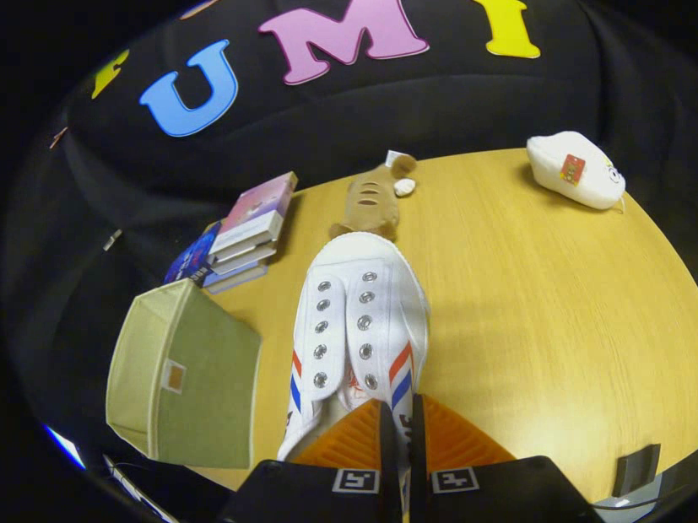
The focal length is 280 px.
Give me the depth of the white canvas shoe at (356, 317).
156 mm

Depth-wise, pixel (473, 114) or the white plush at (576, 172): which comes first?
the white plush at (576, 172)

Camera-to-olive-green fabric storage box at (183, 385) range?
254 mm

